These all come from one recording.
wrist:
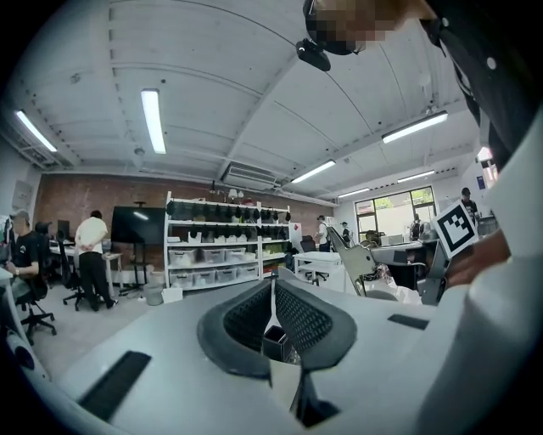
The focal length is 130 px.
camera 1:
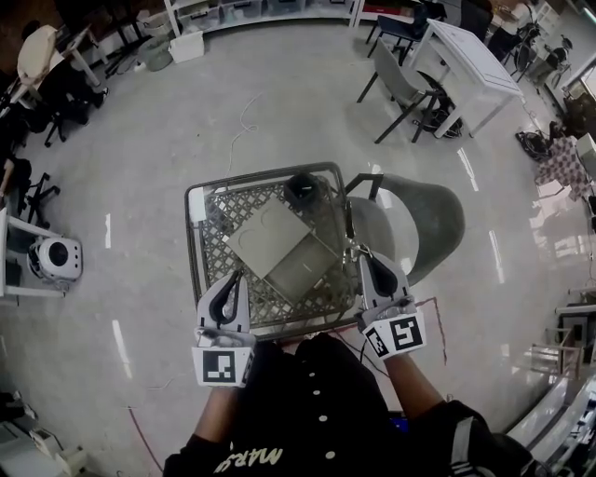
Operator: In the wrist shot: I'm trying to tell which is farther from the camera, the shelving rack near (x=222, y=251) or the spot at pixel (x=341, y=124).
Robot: That would be the shelving rack near (x=222, y=251).
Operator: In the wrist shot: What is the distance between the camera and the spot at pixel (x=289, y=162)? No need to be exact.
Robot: Roughly 2.9 m from the viewpoint.
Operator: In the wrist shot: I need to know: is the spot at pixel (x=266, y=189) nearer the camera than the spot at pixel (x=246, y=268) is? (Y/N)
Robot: N
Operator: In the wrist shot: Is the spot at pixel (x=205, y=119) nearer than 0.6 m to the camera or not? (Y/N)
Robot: N
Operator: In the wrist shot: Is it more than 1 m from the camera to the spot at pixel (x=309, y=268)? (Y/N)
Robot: Y
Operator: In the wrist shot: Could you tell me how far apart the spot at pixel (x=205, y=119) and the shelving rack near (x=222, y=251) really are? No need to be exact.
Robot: That's roughly 2.4 m.
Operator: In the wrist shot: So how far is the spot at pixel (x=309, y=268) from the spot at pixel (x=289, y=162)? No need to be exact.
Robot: Around 2.4 m.
